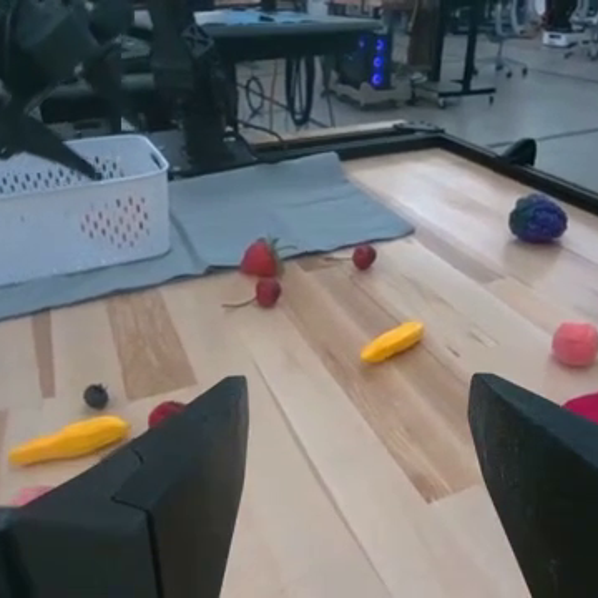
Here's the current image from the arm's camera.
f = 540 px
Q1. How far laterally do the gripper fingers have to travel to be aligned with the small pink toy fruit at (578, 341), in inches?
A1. 7.0 in to the right

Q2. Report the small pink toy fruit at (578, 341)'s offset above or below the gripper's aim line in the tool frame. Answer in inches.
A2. 4.0 in down

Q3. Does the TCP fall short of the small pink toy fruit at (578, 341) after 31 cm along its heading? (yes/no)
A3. no

